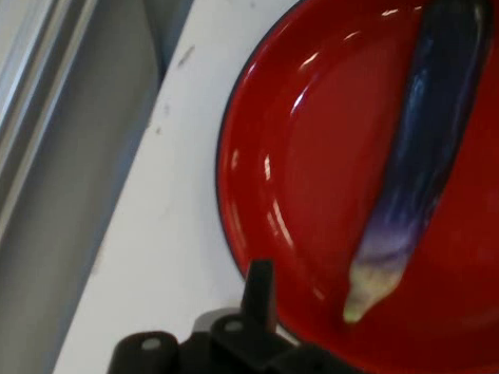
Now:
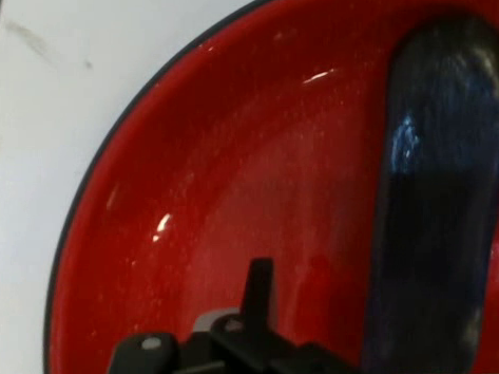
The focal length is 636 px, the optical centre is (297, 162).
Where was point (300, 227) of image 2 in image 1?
[364, 104]
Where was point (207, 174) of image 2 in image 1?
[314, 69]
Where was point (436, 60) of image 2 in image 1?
[450, 6]
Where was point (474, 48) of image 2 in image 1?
[471, 1]
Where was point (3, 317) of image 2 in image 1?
[186, 143]
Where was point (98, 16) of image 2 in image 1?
out of view
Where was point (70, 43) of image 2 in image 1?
out of view
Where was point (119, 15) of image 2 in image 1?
out of view
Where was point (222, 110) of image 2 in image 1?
[328, 31]
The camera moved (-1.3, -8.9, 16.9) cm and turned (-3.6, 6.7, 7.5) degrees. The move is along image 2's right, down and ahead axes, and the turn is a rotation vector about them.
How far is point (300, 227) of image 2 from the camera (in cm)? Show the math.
Match in image 1: (364, 104)
Lens distortion: small
With the camera's turn undone = (364, 104) rotated by (3.6, -6.7, -7.5) degrees = (279, 60)
Shift in y = 60 - 227 = -167 px
Pixels from centre = 60 - 162 = -102 px
Depth = (focal length * move down - pixels from centre * move ahead) / shift = (636 * (-8.9) - (-102) * 16.9) / (-167) = (-5660.4 - (-1723.8)) / (-167) = -3936.6 / (-167) = 23.6 cm
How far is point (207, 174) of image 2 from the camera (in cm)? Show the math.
Match in image 1: (314, 69)
Lens distortion: small
With the camera's turn undone = (314, 69) rotated by (3.6, -6.7, -7.5) degrees = (224, 31)
Shift in y = 31 - 174 = -143 px
Pixels from centre = 31 - 162 = -131 px
Depth = (focal length * move down - pixels from centre * move ahead) / shift = (636 * (-8.9) - (-131) * 16.9) / (-143) = (-5660.4 - (-2213.9)) / (-143) = -3446.5 / (-143) = 24.1 cm
